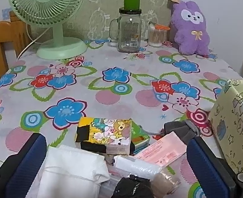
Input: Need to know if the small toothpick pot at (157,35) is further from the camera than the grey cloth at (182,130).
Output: Yes
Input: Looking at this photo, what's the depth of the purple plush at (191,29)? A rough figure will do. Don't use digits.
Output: Sixty centimetres
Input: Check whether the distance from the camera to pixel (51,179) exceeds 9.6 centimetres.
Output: Yes
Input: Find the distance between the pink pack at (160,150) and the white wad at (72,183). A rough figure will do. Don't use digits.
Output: Thirteen centimetres
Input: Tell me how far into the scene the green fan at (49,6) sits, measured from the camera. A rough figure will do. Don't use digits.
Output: Forty-three centimetres
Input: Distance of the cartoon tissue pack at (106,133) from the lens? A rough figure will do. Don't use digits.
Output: Twenty-five centimetres
